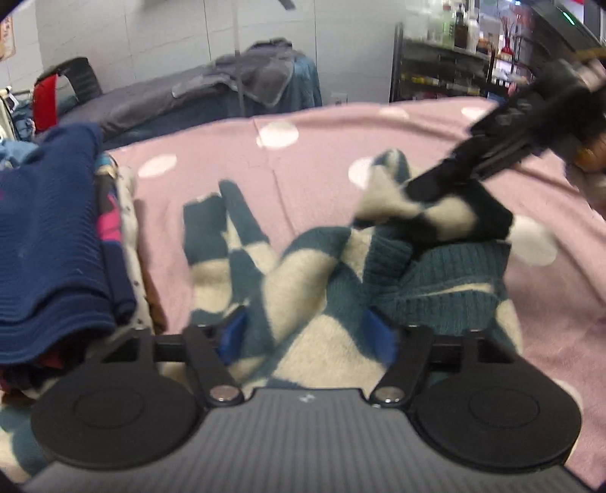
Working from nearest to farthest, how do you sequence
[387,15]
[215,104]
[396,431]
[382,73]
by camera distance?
[396,431] → [215,104] → [387,15] → [382,73]

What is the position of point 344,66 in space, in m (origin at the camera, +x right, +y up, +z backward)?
(0.203, 0.885, -1.185)

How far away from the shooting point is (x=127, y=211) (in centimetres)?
23.4

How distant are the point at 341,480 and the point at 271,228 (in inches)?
9.62

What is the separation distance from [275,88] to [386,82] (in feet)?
2.47

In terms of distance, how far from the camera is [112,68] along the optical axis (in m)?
1.24

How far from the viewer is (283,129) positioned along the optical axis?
16.67 inches

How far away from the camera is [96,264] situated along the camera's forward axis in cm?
14.4

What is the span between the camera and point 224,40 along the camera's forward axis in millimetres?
1144

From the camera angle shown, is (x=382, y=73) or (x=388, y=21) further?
(x=382, y=73)

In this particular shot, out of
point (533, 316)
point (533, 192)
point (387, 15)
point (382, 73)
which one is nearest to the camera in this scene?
point (533, 316)

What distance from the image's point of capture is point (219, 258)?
0.727 ft

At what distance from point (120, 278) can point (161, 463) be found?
0.534 ft

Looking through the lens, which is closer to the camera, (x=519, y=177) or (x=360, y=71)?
(x=519, y=177)

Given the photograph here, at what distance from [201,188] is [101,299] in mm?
224

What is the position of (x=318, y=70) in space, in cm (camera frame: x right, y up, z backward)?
(7.6, 88.0, -122.0)

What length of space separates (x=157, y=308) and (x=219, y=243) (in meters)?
0.08

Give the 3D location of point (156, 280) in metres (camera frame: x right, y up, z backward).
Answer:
(-0.135, -0.032, -0.230)

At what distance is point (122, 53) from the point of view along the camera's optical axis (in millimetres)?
1171

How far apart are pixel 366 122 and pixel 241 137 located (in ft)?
0.67

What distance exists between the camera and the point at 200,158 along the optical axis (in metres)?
0.39

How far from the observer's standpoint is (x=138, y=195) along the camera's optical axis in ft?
1.09

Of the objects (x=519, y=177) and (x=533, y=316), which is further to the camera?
(x=519, y=177)
